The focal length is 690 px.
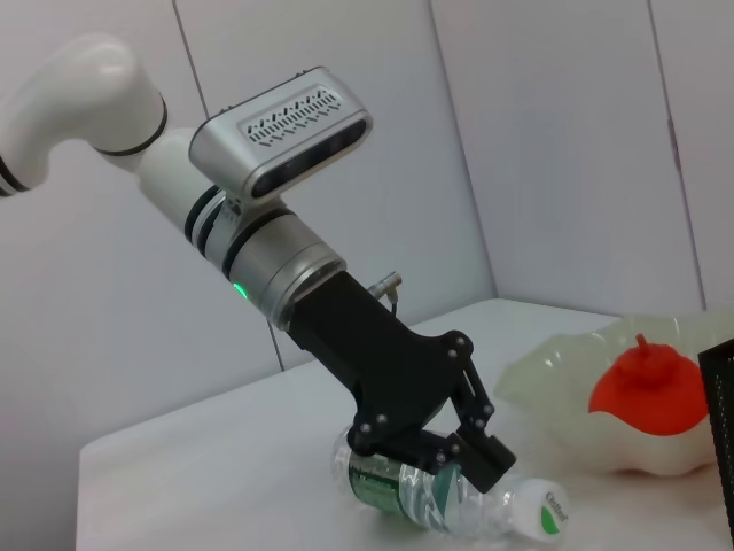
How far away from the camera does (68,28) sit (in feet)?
2.63

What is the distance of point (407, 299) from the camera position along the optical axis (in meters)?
0.99

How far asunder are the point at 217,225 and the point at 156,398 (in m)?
0.52

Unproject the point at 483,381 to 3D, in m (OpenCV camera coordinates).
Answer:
(0.110, 0.105, 0.701)

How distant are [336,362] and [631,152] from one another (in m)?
0.46

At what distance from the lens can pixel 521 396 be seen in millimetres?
524

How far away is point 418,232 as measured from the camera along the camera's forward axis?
0.99 m

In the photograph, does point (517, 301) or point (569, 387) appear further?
point (517, 301)

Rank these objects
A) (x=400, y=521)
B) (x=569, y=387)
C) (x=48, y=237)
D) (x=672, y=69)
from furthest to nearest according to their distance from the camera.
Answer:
(x=48, y=237) → (x=672, y=69) → (x=569, y=387) → (x=400, y=521)

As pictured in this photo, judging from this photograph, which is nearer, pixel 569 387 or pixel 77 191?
pixel 569 387

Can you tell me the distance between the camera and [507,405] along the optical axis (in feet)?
2.04

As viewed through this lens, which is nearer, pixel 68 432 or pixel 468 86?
pixel 68 432

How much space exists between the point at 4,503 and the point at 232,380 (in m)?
0.29

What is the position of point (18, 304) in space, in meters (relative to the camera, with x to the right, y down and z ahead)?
(-0.406, 0.031, 0.800)

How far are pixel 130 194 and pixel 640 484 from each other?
64.8 centimetres

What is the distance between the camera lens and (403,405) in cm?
36.2

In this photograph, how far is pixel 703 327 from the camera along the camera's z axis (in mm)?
552

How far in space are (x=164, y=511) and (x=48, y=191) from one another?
1.366ft

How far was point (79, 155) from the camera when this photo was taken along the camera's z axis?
0.81 meters

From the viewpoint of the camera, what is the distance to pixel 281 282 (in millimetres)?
388

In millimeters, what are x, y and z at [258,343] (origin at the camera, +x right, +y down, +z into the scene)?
(-152, 87, 910)

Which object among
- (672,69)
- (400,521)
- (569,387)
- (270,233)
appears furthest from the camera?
(672,69)

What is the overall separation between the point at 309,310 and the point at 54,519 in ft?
2.04
